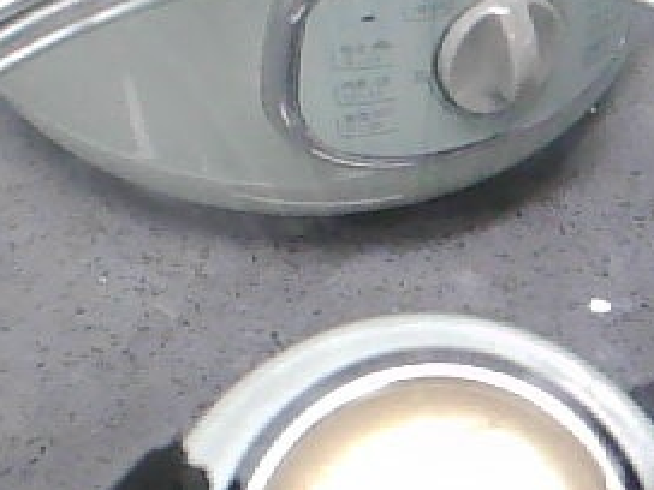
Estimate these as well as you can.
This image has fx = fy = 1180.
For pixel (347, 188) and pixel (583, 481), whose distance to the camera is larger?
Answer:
Pixel (347, 188).
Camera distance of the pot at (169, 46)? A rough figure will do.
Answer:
~331 millimetres.
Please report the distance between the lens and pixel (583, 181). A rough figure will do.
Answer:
~411 millimetres.
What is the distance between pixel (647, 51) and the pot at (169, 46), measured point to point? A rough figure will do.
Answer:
~211 millimetres.
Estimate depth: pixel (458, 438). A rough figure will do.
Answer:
~115 millimetres.
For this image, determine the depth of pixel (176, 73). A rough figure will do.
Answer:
~337 millimetres.
